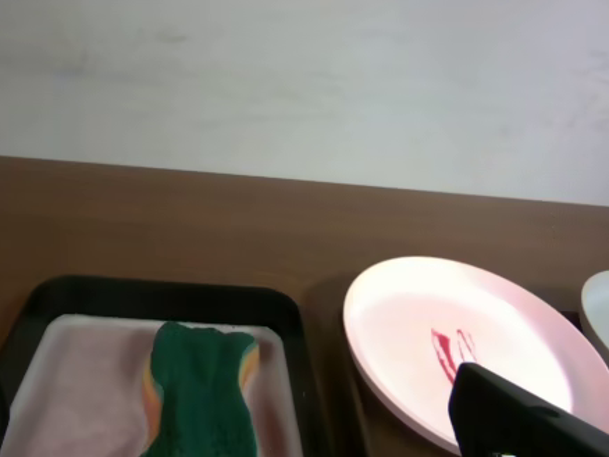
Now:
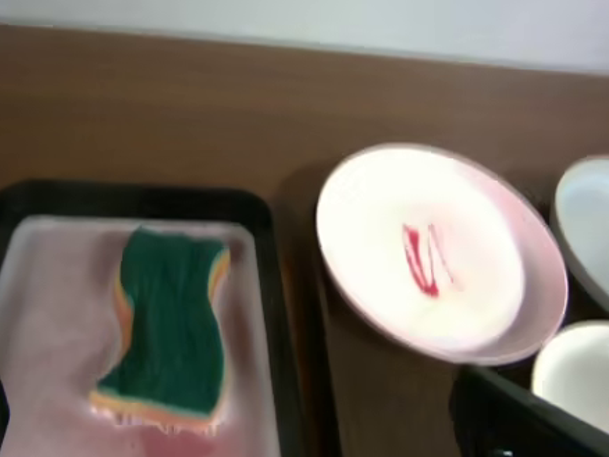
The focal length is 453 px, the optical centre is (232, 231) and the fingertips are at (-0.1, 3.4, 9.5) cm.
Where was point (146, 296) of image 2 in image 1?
[176, 385]
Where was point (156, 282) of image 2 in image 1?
[186, 372]
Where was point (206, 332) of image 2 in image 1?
[237, 423]
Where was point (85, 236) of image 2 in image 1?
[116, 333]
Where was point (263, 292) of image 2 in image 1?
[294, 390]
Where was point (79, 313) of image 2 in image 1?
[106, 405]
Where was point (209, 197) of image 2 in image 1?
[238, 298]
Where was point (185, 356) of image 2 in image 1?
[216, 445]
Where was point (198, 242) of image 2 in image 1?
[228, 335]
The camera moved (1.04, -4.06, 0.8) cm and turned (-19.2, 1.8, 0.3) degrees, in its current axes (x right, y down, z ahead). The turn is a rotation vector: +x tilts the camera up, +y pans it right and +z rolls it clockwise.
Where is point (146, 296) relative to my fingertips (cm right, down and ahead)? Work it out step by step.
Same point in image 1: (176, 385)
Lens distortion: small
Without the rotation = (176, 385) rotated by (19.2, -1.8, -0.3) degrees = (165, 228)
Shift in y = 228 - 296 = -68 px
Pixels from centre = 228 - 231 = -3 px
Depth = (focal length * move down - pixels from centre * move ahead) / shift = (453 * (-4.06) - (-3) * 0.8) / (-68) = (-1839.18 - (-2.4)) / (-68) = -1836.78 / (-68) = 27.0 cm
Right of the camera = (x - centre x) * depth / focal length = (146 - 232) * 27.0 / 453 = -5.1 cm
Down from the camera = (y - centre y) * depth / focal length = (296 - 231) * 27.0 / 453 = 3.9 cm
From the fingertips = (right, down, depth) - fingertips = (-5.1, 3.9, 27.0) - (-0.1, 3.4, 9.5) = (-5.0, 0.5, 17.5) cm
Would closing now pinch that exact spot? no
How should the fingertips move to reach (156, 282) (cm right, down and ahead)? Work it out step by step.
Same point in image 1: (186, 372)
Lens distortion: small
Without the rotation = (186, 372) rotated by (19.2, -1.8, -0.3) degrees = (174, 216)
Shift in y = 216 - 282 = -66 px
Pixels from centre = 216 - 231 = -15 px
Depth = (focal length * move down - pixels from centre * move ahead) / shift = (453 * (-4.06) - (-15) * 0.8) / (-66) = (-1839.18 - (-12)) / (-66) = -1827.18 / (-66) = 27.7 cm
Right of the camera = (x - centre x) * depth / focal length = (156 - 232) * 27.7 / 453 = -4.6 cm
Down from the camera = (y - centre y) * depth / focal length = (282 - 231) * 27.7 / 453 = 3.1 cm
From the fingertips = (right, down, depth) - fingertips = (-4.6, 3.1, 27.7) - (-0.1, 3.4, 9.5) = (-4.5, -0.3, 18.2) cm
Would closing now pinch that exact spot? no
